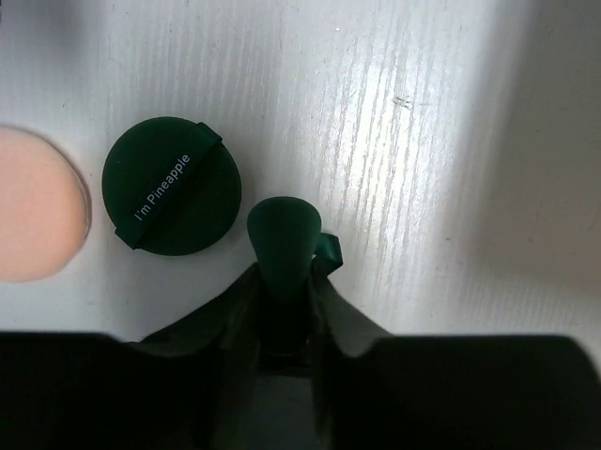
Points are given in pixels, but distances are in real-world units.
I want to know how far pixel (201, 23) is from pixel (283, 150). ~5 centimetres.
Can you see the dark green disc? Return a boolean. True
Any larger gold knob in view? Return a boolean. False
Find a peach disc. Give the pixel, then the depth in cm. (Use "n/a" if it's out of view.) (33, 205), 14 centimetres
